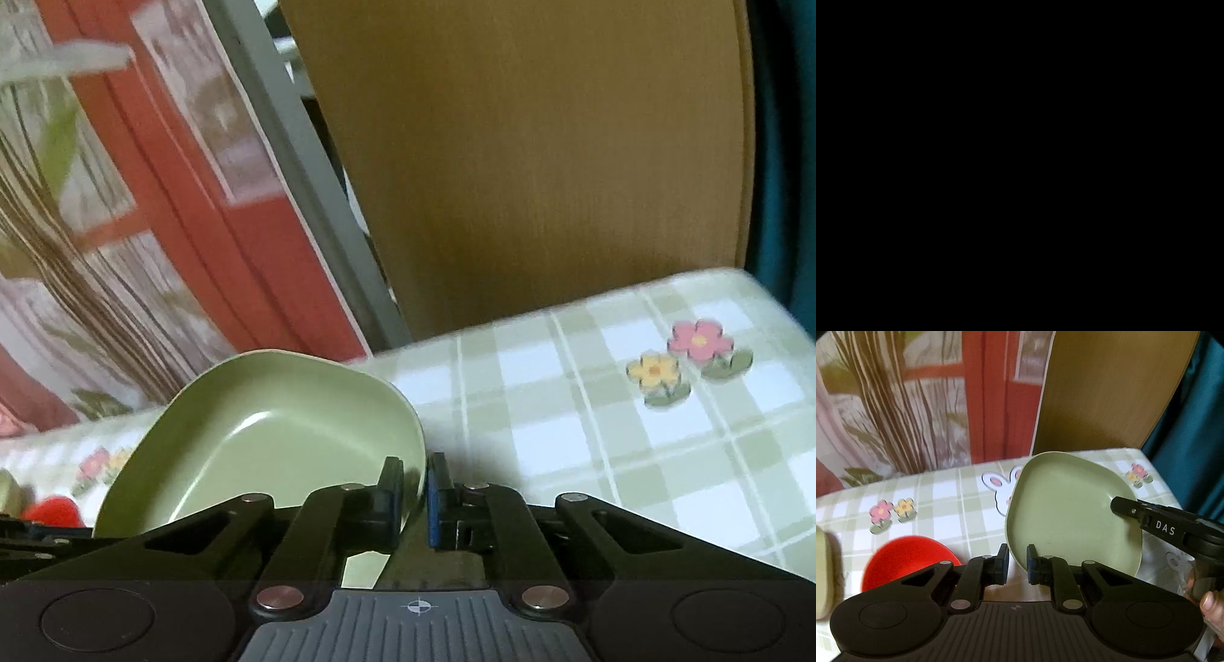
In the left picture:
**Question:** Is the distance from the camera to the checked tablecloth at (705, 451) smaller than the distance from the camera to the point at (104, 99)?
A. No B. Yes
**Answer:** B.

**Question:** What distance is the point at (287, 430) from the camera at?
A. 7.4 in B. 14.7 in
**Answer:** A.

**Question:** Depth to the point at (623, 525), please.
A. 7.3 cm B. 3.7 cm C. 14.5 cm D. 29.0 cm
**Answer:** A.

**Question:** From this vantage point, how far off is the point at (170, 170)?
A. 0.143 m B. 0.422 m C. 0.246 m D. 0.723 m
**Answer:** C.

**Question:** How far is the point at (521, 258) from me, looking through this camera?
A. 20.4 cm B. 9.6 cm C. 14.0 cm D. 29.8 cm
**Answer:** D.

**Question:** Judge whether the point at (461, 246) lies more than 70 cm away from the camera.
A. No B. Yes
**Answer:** A.

